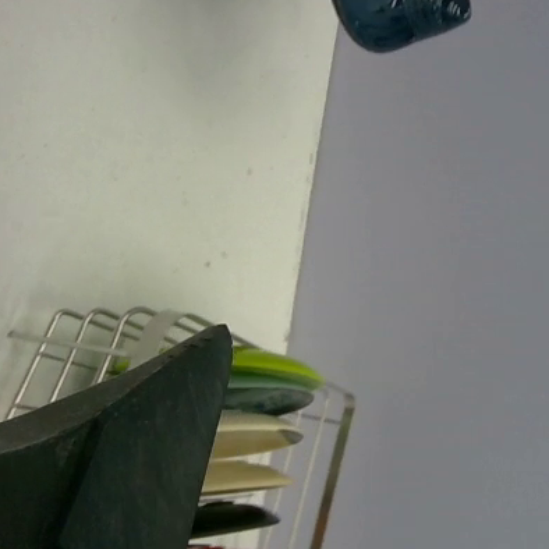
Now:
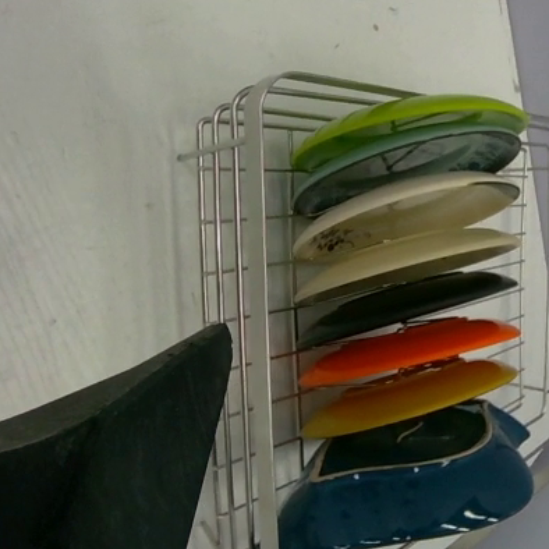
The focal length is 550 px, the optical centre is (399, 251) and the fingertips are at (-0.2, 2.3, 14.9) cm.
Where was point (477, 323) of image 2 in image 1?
out of view
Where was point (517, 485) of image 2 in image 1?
out of view
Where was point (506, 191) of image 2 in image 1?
[291, 438]
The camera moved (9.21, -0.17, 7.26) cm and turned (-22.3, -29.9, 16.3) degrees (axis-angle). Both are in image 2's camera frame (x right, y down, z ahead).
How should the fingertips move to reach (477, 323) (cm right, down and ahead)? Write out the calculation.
In image 1: out of view, so can't triangulate
Depth ≈ 31.9 cm
Right of the camera = (x − centre x) × depth ÷ focal length = (477 − 399) × 31.9 ÷ 550 = 4.5 cm
Down from the camera = (y − centre y) × depth ÷ focal length = (323 − 251) × 31.9 ÷ 550 = 4.2 cm
Offset = (right, down, depth) − fingertips = (4.5, 4.2, 31.9) − (-0.2, 2.3, 14.9) = (4.7, 1.9, 17.0) cm
Between the fingers? no
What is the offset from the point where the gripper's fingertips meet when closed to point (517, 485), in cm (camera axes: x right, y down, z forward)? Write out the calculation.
In image 1: out of view, so can't triangulate
Depth ≈ 29.8 cm
Right of the camera = (x − centre x) × depth ÷ focal length = (517 − 399) × 29.8 ÷ 550 = 6.4 cm
Down from the camera = (y − centre y) × depth ÷ focal length = (485 − 251) × 29.8 ÷ 550 = 12.7 cm
Offset = (right, down, depth) − fingertips = (6.4, 12.7, 29.8) − (-0.2, 2.3, 14.9) = (6.6, 10.4, 14.9) cm
Between the fingers? no
